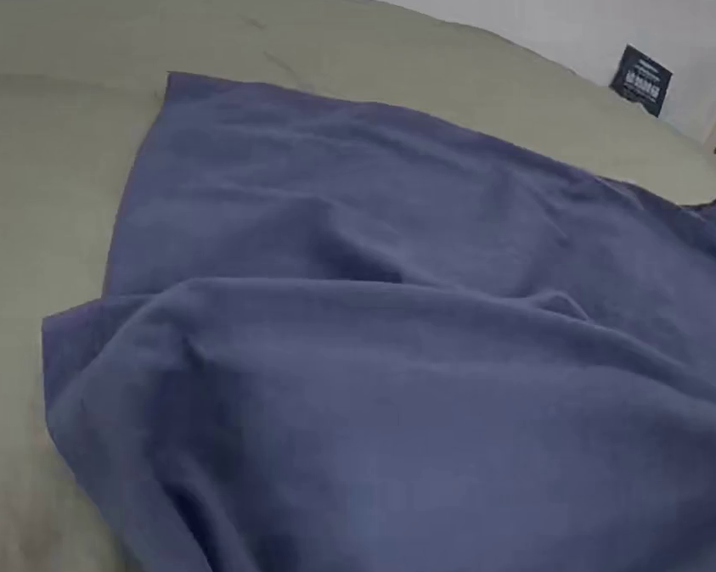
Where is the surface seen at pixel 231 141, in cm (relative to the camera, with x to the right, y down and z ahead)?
(-6.1, -7.8, 24.4)

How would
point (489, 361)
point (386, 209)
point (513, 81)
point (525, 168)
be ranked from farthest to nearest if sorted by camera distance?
point (513, 81)
point (525, 168)
point (386, 209)
point (489, 361)

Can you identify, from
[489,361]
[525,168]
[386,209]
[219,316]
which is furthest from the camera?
[525,168]

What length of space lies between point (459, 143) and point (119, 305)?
0.798 feet

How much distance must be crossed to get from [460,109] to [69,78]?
29.7 cm

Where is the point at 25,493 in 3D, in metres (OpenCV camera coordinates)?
(-0.088, 0.052, 0.098)

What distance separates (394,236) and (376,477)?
116 mm

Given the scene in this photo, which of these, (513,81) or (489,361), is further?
(513,81)

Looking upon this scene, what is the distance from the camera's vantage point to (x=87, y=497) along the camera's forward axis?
10.3cm

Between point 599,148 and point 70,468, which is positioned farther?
point 599,148

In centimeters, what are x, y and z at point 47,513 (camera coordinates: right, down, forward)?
(-8.0, 5.7, 9.6)

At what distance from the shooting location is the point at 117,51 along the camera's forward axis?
33.7 cm

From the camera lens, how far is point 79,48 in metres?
0.34

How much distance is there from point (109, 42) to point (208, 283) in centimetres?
33.7

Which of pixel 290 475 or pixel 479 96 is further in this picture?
pixel 479 96

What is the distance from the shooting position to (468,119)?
387 mm

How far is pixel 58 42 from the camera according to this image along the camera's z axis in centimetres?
34.7

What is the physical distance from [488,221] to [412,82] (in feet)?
0.71

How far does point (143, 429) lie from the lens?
0.11 m

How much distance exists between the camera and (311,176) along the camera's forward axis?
236 millimetres

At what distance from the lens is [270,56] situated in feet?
1.24

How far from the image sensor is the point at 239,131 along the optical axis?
253 millimetres
